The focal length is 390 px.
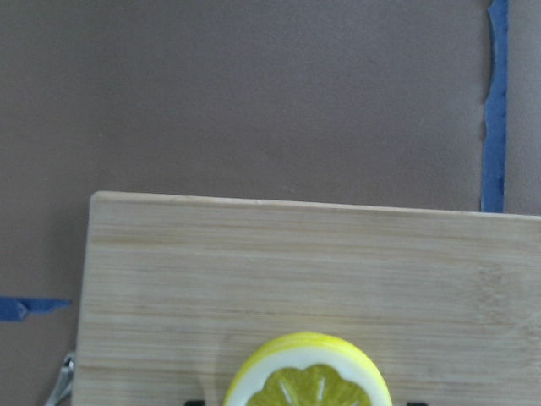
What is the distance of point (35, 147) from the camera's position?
168 mm

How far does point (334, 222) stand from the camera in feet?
0.496

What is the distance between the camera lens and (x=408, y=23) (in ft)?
0.574

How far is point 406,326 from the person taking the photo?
0.150 m

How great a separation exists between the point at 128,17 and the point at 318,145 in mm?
101

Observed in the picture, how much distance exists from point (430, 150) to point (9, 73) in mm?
187

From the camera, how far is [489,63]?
175mm

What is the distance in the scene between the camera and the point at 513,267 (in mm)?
152

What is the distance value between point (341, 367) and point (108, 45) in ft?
0.527

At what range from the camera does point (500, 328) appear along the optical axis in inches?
5.93

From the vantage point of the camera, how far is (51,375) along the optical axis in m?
0.162

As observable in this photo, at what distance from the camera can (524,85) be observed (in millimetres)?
174

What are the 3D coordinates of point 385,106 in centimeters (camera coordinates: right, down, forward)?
(5.0, -4.2, 17.2)

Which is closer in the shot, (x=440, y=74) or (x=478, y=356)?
(x=478, y=356)

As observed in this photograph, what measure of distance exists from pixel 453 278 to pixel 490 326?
0.076 ft

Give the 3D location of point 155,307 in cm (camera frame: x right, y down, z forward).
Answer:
(-4.3, 4.0, 14.7)

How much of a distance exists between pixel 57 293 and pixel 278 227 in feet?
0.322

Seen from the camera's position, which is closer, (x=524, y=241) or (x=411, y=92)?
(x=524, y=241)

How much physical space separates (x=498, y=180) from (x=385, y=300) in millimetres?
76

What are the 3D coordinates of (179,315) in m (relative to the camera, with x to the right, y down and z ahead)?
(-0.035, 0.043, 0.147)
